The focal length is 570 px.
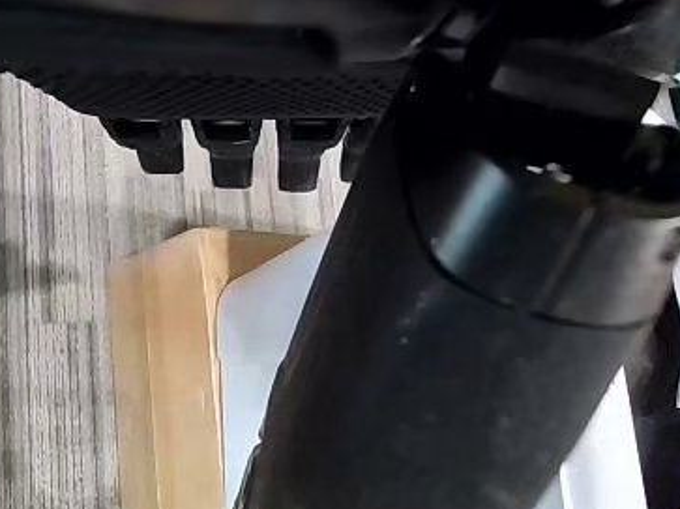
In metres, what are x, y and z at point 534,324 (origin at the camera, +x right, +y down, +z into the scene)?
(0.021, 0.008, 0.067)

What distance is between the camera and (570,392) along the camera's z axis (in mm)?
73

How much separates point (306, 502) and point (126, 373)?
0.523m

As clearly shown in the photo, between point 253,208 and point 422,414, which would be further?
point 253,208

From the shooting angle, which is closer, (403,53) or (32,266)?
(403,53)

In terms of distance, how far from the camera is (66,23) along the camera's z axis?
5.3 centimetres

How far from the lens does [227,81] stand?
0.076m

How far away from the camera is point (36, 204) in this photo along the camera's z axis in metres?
0.545

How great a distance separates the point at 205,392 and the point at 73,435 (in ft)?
0.548

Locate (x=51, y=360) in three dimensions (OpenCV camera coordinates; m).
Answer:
(-0.284, 0.103, 0.530)

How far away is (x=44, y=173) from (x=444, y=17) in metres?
0.596

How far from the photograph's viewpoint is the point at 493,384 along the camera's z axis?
0.071 m

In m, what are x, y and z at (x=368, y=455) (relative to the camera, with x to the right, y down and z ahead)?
(0.003, 0.027, 0.078)

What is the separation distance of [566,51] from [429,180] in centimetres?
1.8

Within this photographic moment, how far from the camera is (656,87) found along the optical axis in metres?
0.063

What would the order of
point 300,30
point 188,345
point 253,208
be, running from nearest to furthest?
point 300,30 → point 188,345 → point 253,208

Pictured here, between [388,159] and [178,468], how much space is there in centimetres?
49.6

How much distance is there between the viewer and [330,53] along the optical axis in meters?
0.061

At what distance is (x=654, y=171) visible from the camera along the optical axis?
6.7cm

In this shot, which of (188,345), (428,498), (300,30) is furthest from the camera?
(188,345)

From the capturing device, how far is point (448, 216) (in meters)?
0.062

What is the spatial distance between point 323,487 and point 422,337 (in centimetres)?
2.9
